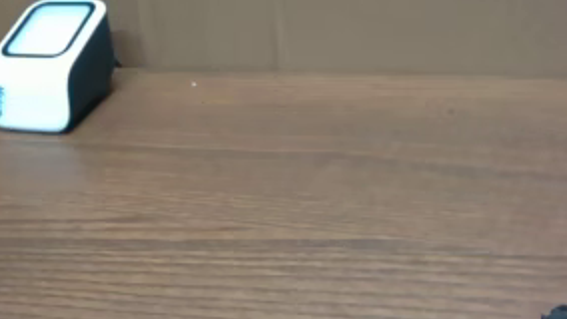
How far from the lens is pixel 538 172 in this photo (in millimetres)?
477

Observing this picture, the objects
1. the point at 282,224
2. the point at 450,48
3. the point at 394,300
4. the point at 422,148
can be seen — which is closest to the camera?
the point at 394,300

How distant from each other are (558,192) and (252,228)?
207mm

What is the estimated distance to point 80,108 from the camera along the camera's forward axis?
577 mm

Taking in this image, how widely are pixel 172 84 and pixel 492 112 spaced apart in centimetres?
30.4

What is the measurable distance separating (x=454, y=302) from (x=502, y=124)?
21.6cm

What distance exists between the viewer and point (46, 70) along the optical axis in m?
0.546

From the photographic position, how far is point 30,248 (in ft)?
1.403

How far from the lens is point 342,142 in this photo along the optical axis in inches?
20.84

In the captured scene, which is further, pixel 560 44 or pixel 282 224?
pixel 560 44

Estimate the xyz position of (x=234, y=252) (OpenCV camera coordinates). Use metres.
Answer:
(-0.032, 0.058, 0.415)

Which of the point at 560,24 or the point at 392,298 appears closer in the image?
the point at 392,298

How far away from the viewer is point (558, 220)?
42.8cm

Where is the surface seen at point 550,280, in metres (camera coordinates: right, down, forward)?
(0.148, 0.066, 0.382)

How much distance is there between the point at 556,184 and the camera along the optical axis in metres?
0.461

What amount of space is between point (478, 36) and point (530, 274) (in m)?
0.285

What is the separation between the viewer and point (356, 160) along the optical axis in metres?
0.503

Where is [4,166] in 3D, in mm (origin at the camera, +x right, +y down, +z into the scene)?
(-232, 6, 523)

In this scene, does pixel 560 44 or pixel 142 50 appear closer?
pixel 560 44

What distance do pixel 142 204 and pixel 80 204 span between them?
0.155ft

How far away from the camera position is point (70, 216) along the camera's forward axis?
458mm

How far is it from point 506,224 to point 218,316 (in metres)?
0.192

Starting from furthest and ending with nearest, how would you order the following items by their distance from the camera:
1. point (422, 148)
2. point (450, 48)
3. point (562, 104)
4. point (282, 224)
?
1. point (450, 48)
2. point (562, 104)
3. point (422, 148)
4. point (282, 224)
